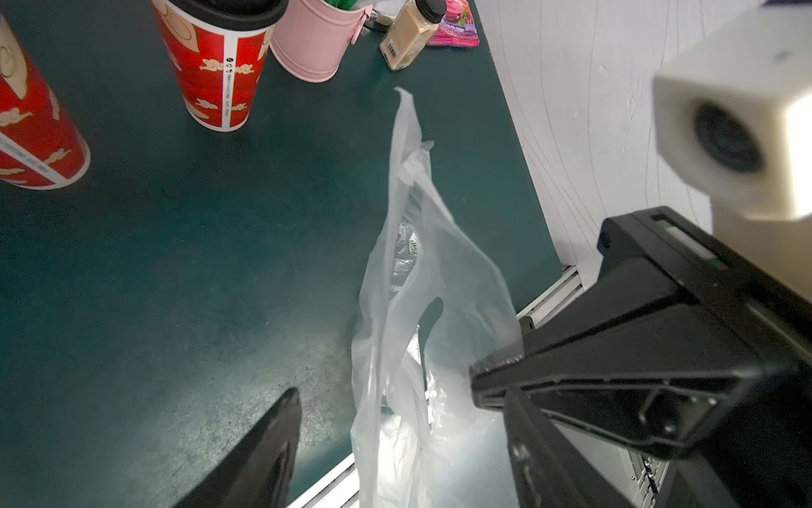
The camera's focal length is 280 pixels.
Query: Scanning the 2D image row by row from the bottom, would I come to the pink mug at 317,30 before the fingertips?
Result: No.
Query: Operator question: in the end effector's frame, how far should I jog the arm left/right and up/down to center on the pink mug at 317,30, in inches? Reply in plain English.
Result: The in-plane displacement from the gripper axis to the pink mug at 317,30 amounts to 3.4 inches to the left and 5.6 inches up.
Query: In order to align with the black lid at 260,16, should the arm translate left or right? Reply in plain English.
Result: left
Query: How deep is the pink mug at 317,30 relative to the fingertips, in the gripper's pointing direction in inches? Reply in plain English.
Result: About 11.6 inches.
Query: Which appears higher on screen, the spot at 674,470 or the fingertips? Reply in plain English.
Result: In the picture, the fingertips appear higher than the spot at 674,470.
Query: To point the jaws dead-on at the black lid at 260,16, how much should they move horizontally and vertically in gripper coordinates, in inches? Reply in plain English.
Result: You'd move 3.6 inches to the left and 5.1 inches up.
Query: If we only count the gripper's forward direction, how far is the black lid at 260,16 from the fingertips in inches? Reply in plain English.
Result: 6.5 inches from the fingertips.
